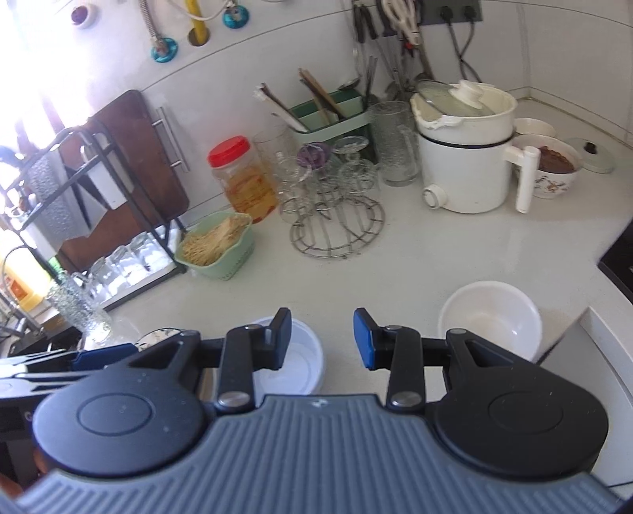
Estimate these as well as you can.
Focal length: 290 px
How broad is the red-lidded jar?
9.3 cm
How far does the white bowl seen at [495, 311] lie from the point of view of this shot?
The camera is 29.7 cm from the white bowl seen at [495, 311].
